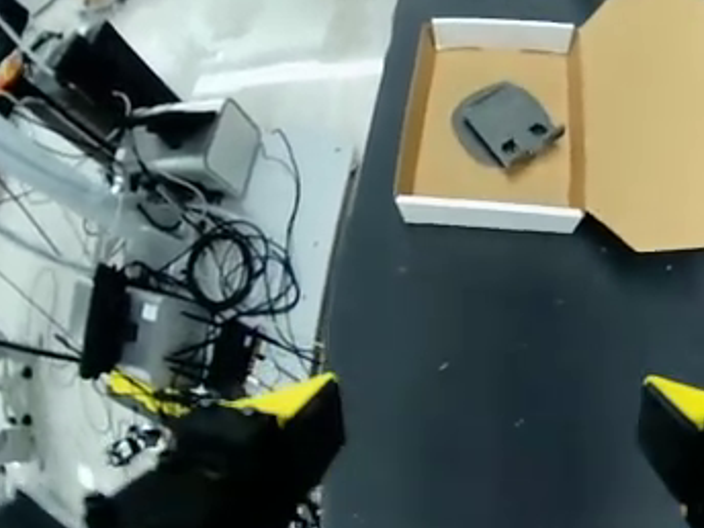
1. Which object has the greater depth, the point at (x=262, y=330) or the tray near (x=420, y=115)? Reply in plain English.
Of the point at (x=262, y=330) and the tray near (x=420, y=115), the one farther from the camera is the point at (x=262, y=330).
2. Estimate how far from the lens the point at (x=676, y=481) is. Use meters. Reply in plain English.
The camera sees the point at (x=676, y=481) at a depth of 0.065 meters.
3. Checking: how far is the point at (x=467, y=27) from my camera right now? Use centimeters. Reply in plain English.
The depth of the point at (x=467, y=27) is 35.8 centimeters.
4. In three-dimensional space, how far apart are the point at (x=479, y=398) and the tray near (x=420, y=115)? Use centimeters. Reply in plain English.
Taking depth into account, the point at (x=479, y=398) and the tray near (x=420, y=115) are 25.0 centimeters apart.
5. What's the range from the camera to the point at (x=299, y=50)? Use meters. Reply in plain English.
The point at (x=299, y=50) is at a depth of 1.510 meters.
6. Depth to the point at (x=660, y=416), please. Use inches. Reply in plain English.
The point at (x=660, y=416) is at a depth of 3.0 inches.
